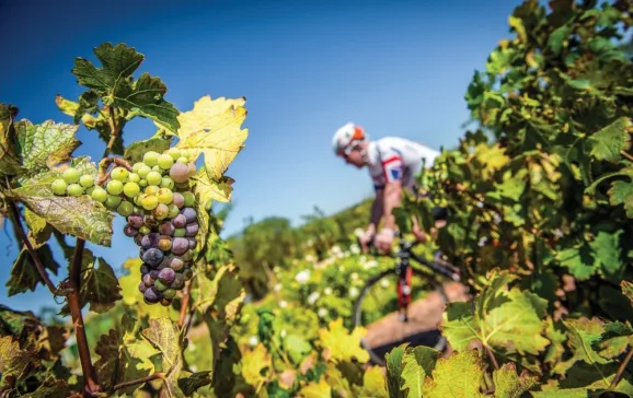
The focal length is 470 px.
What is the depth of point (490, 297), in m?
1.003
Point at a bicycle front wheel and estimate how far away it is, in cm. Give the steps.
Location: (390, 319)
Edge pixels: (355, 326), (446, 297)
Size in the image = sqrt((446 - 355)**2 + (326 - 297)**2) = 96 px
Real size ~ 71.1 cm
Distance = focal length * real size / size in the image = 470 * 71.1 / 96 = 348.1 cm
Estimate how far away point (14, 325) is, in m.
0.974
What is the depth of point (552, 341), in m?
1.115
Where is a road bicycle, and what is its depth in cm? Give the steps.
Location: (404, 294)
Edge pixels: (369, 355), (438, 252)
Size in the image = sqrt((438 - 369)**2 + (355 - 252)**2) = 124 px
Real size ~ 81.5 cm
Distance = focal length * real size / size in the image = 470 * 81.5 / 124 = 308.9 cm
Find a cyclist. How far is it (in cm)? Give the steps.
Location: (384, 176)
Edge pixels: (361, 127), (390, 246)
Size in the image = sqrt((390 - 361)**2 + (246 - 127)**2) = 122 px
Real size ~ 75.0 cm
Distance = focal length * real size / size in the image = 470 * 75.0 / 122 = 288.9 cm
